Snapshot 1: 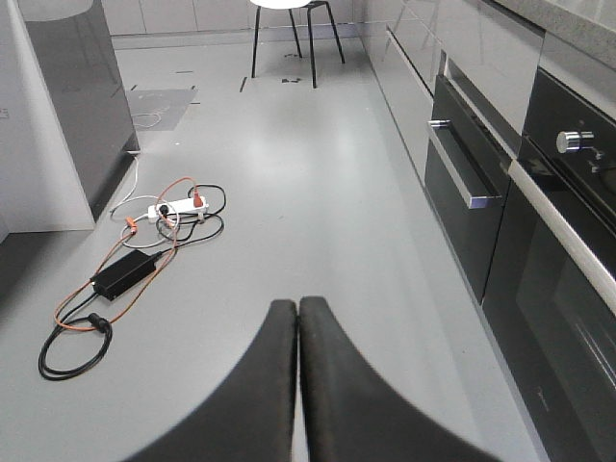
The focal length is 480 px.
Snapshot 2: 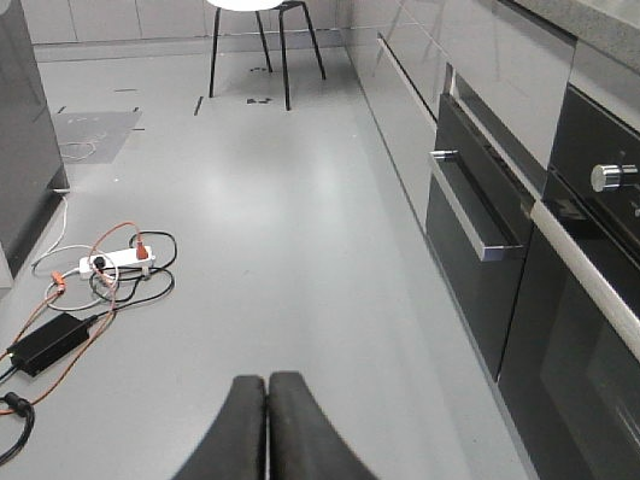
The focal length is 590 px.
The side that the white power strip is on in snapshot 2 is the left.
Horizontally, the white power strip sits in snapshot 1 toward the left.
